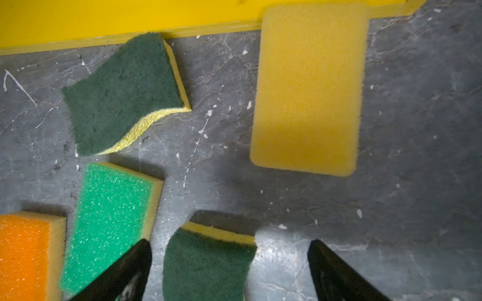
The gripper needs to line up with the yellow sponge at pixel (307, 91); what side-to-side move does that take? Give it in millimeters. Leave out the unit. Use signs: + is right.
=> 55
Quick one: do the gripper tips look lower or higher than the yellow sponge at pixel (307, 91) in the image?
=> lower
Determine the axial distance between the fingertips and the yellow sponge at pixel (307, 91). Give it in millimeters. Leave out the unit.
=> 59
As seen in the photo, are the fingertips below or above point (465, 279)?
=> above
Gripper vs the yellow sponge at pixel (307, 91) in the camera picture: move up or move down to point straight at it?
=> up
